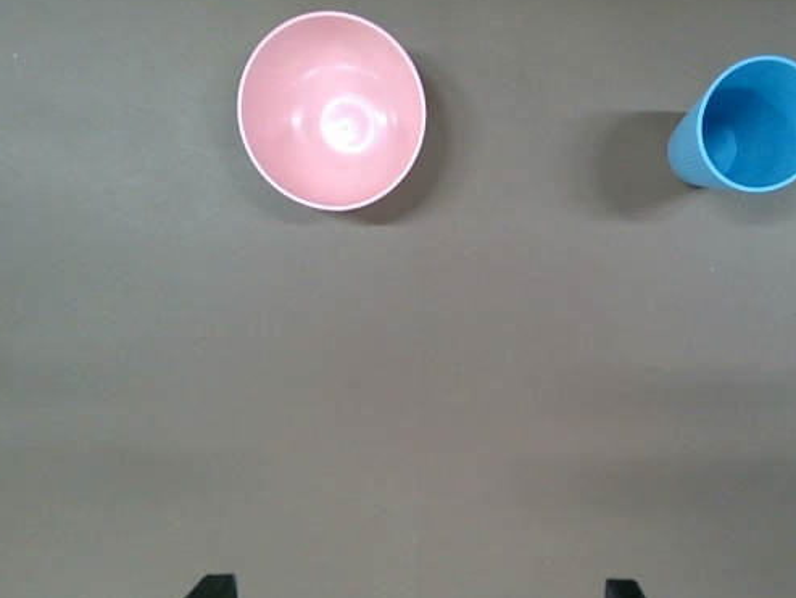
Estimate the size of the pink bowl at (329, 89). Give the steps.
Physical span ≈ 13.5 cm
Edges: (332, 12), (332, 210)
Apparent span = 210 − 12 = 198 px
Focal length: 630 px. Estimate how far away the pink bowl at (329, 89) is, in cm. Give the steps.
Depth = focal length × physical span ÷ apparent span = 630 × 13.5 ÷ 198 = 43.0 cm
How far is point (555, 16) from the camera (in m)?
0.477
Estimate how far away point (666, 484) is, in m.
0.543
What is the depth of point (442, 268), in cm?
51.3
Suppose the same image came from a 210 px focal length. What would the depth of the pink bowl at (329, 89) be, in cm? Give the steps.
Depth = focal length × physical span ÷ apparent span = 210 × 13.5 ÷ 198 = 14.3 cm
